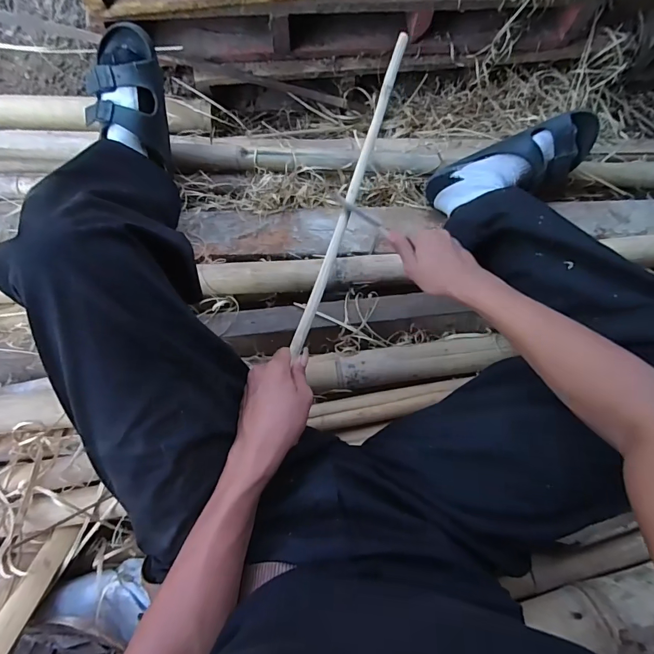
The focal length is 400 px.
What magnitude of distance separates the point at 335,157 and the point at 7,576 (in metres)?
0.759

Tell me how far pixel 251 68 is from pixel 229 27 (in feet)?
0.275

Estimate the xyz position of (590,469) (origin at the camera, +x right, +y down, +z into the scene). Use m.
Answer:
(0.252, 0.137, 0.383)

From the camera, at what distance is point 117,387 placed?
12.69 inches

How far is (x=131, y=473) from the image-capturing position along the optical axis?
345mm

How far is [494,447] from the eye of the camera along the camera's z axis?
41.0cm

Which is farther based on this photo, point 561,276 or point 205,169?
point 205,169

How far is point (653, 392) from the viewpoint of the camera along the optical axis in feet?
1.008

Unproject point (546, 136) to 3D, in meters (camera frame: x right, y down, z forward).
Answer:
(0.343, -0.298, 0.625)

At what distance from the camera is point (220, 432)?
382 mm

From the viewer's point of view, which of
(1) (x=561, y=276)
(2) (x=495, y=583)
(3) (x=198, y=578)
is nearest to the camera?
(3) (x=198, y=578)

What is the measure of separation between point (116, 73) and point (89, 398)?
0.511m

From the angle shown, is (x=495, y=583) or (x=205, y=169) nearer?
(x=495, y=583)

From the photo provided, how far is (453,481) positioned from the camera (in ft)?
1.379

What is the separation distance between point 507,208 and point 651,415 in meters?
0.323

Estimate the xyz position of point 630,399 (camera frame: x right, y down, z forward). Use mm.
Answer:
(238, 56, 314)

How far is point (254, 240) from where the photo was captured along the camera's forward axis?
0.668 m

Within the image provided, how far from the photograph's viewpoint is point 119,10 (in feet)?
2.312

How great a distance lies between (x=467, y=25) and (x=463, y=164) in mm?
417

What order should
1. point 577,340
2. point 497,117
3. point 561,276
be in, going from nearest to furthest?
1. point 577,340
2. point 561,276
3. point 497,117

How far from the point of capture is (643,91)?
99.8 cm

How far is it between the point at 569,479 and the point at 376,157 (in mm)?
567

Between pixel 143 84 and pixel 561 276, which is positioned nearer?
pixel 561 276
